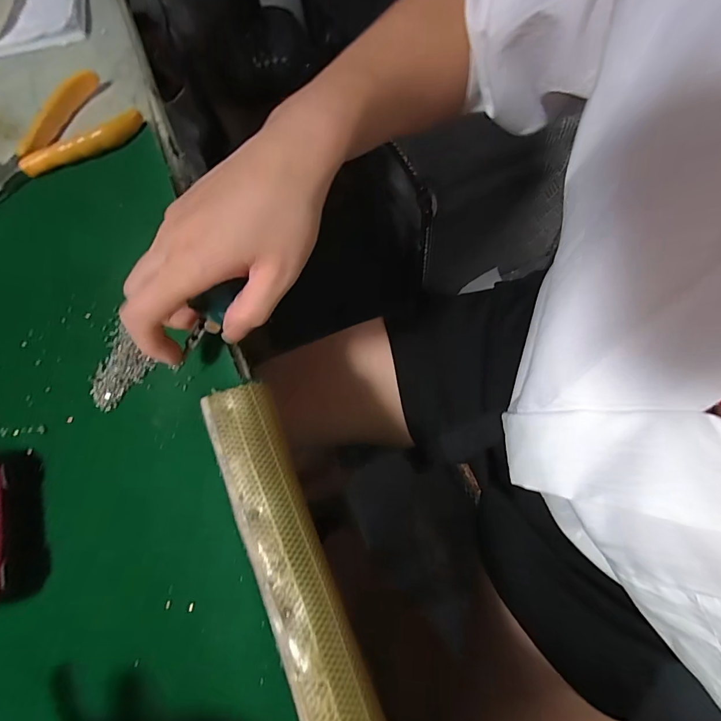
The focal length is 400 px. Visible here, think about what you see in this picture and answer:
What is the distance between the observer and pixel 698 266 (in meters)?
0.158

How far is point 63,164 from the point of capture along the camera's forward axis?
0.314 meters

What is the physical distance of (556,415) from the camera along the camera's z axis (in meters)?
0.218

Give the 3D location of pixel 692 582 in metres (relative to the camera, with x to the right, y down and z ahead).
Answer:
(0.142, 0.094, 0.171)

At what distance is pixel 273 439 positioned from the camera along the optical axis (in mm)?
249

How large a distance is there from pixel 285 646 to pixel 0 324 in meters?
0.281

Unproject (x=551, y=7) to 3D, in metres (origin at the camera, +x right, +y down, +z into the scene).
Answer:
(0.097, -0.180, 0.195)

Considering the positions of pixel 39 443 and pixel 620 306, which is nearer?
pixel 620 306

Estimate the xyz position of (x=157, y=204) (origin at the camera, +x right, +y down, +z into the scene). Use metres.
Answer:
(-0.152, -0.118, 0.298)

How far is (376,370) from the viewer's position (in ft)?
1.397

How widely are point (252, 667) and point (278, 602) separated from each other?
3.5cm

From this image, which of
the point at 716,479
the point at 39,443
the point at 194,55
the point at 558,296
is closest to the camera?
the point at 716,479

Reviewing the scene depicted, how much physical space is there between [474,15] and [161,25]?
98.7cm

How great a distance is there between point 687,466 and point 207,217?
0.802 feet

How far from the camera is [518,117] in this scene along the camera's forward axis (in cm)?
28.5

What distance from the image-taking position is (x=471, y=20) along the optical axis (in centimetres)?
24.0

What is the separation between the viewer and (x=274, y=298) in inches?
8.57

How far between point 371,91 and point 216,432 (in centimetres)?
21.8

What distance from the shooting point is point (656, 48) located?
16.0cm

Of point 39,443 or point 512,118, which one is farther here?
point 512,118

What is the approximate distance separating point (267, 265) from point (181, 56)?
2.981 ft

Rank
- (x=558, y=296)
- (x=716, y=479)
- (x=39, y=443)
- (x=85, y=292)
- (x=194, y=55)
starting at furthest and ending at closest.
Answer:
(x=194, y=55)
(x=85, y=292)
(x=39, y=443)
(x=558, y=296)
(x=716, y=479)

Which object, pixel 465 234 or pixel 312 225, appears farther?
pixel 465 234
